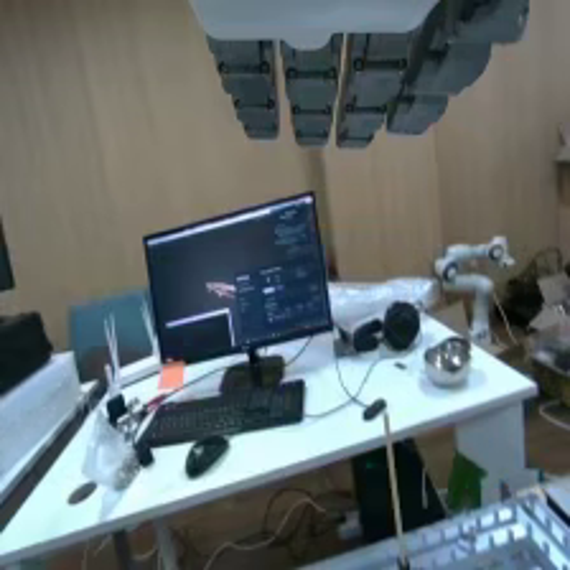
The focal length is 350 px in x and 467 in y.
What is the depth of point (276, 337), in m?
1.083
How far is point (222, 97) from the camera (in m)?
2.666
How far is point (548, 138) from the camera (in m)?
2.947
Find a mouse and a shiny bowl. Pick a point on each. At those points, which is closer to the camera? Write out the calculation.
Mouse: pixel (204, 454), depth ≈ 78.3 cm
Shiny bowl: pixel (449, 362), depth ≈ 86.1 cm
Depths: 78.3 < 86.1
Closer: mouse
